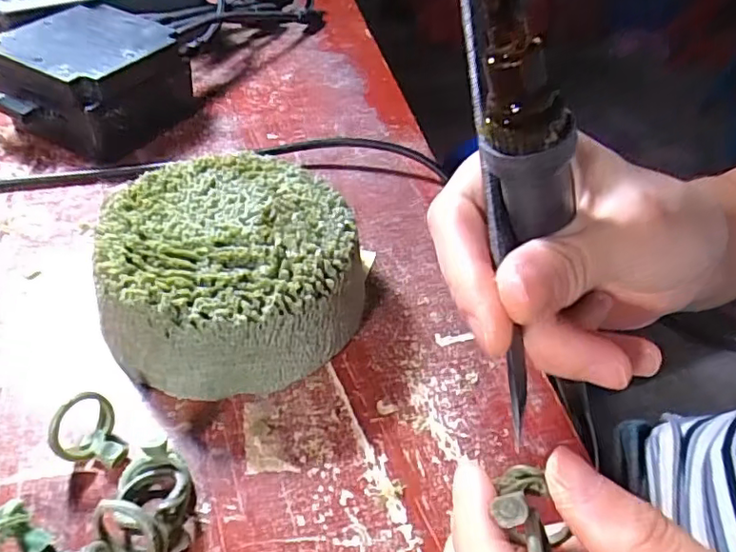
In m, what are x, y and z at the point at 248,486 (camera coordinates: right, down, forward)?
(-0.041, 0.073, 0.199)

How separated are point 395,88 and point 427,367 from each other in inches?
9.40

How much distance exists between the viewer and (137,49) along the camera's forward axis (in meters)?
0.310

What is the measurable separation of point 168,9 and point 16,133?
0.123 m

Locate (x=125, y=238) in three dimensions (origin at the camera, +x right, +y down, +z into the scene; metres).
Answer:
(-0.090, -0.014, 0.215)

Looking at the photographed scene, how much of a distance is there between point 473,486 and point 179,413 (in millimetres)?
121

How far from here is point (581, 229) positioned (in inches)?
6.21

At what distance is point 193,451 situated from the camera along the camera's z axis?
0.674ft

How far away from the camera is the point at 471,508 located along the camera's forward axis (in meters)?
0.139

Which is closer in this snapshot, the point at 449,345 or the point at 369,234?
the point at 449,345

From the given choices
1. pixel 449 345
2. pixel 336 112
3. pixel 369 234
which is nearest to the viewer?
pixel 449 345

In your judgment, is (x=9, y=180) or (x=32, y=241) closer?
(x=32, y=241)

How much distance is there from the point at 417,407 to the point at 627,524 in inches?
4.07

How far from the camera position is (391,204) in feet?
1.032

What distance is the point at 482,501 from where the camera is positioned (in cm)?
13.8

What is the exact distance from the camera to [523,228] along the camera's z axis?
15.9cm

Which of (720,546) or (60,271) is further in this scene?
(720,546)

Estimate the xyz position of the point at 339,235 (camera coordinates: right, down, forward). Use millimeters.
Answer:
(-11, -16, 230)

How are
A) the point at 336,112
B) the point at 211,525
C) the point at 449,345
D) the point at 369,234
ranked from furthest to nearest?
the point at 336,112 > the point at 369,234 > the point at 449,345 > the point at 211,525

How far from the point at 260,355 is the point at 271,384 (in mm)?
17

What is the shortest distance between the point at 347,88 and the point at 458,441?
271 millimetres

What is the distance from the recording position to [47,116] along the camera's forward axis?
319 mm

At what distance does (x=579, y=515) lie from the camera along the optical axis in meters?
0.133
